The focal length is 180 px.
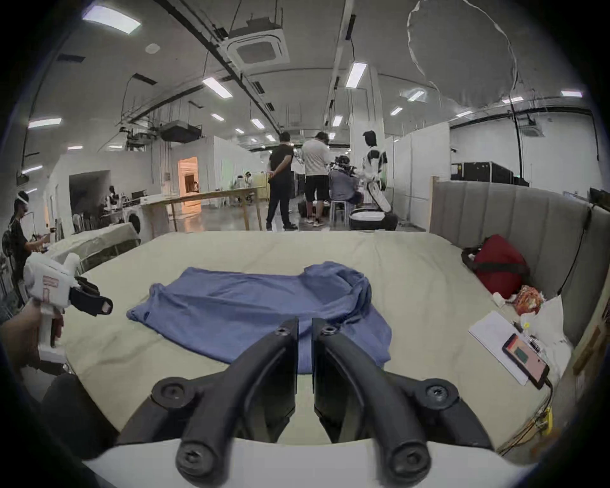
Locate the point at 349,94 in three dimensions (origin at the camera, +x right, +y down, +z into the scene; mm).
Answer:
(1502, -5019, 4561)

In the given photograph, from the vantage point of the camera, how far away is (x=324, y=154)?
8.771ft

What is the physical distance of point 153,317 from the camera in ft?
1.07

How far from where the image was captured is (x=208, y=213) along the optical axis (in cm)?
601.0

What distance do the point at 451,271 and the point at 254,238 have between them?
96.6 cm

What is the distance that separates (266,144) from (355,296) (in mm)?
8715

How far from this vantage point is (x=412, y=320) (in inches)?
13.34

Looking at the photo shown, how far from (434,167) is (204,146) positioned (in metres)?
7.58

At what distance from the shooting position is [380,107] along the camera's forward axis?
177.77 inches

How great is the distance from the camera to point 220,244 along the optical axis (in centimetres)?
90.6

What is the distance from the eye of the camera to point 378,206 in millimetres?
2543

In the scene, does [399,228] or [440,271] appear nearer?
[440,271]

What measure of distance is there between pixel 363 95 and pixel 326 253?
21.327ft

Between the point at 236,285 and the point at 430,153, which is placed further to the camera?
the point at 430,153

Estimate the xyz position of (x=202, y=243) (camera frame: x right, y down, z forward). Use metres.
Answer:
(-0.598, -0.007, 0.942)

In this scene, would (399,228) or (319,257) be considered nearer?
(319,257)

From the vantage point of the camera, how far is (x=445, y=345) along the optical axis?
9.84 inches

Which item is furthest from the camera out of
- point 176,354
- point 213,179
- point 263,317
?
point 213,179

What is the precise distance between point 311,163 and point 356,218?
3.858ft

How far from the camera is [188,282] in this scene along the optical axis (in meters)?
0.51

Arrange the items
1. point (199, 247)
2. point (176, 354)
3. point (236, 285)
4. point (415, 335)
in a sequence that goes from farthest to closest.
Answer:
point (199, 247)
point (236, 285)
point (415, 335)
point (176, 354)

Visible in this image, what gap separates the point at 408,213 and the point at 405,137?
1.52 metres

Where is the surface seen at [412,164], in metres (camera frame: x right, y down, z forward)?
(1.970, -1.467, 2.713)
